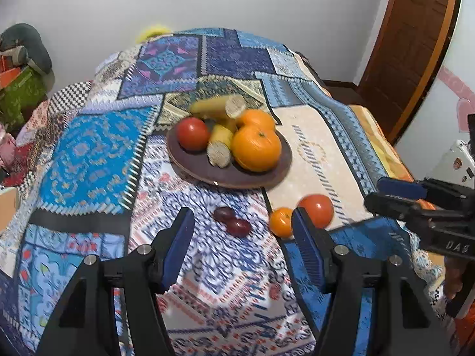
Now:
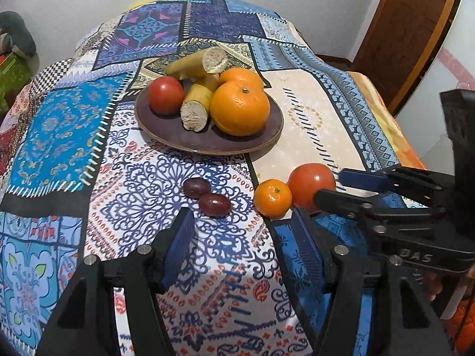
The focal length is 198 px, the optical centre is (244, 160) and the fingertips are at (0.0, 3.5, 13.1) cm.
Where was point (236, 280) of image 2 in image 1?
[255, 283]
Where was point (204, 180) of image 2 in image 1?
[230, 208]
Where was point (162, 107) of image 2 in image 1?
[190, 145]
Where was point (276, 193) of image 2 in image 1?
[286, 218]
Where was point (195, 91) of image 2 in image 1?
[219, 133]
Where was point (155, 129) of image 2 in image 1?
[186, 164]
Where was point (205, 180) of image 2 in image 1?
[230, 208]
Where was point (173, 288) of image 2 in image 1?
[206, 290]
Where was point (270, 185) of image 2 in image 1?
[281, 212]
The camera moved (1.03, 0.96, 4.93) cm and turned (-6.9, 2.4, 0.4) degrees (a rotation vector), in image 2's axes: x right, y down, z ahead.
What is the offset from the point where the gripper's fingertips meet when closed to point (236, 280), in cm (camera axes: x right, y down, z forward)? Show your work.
Match in image 1: (255, 283)
Lens distortion: too large to triangulate
Depth by eye ≈ 12.4 cm
Right of the camera ≈ -0.6 cm
Down from the camera ≈ 8.7 cm
Offset = (right, down, depth) − fingertips = (-0.6, 8.7, 12.4) − (0.0, 3.5, 13.1) = (-0.6, 5.2, -0.7) cm
Between the fingers? no
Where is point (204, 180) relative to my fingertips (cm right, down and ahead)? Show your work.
Match in image 1: (230, 208)
Lens distortion: small
Corrected for the turn = (230, 208) rotated by (6.9, -2.4, -0.4) degrees = (222, 184)
Disparity in x = 222 − 204 = 18 px
Pixels from centre = 222 − 244 = -22 px
Depth = (focal length × move right − pixels from centre × move ahead) ÷ disparity = (198 × 1.03 − (-22) × 4.93) ÷ 18 = (203.94 − (-108.46)) ÷ 18 = 312.4 ÷ 18 = 17.4 cm
Right of the camera = (x − centre x) × depth ÷ focal length = (204 − 244) × 17.4 ÷ 198 = -3.5 cm
Down from the camera = (y − centre y) × depth ÷ focal length = (180 − 160) × 17.4 ÷ 198 = 1.8 cm
Offset = (right, down, depth) − fingertips = (-3.5, 1.8, 17.4) − (0.0, 3.5, 13.1) = (-3.5, -1.7, 4.3) cm
Between the fingers? no
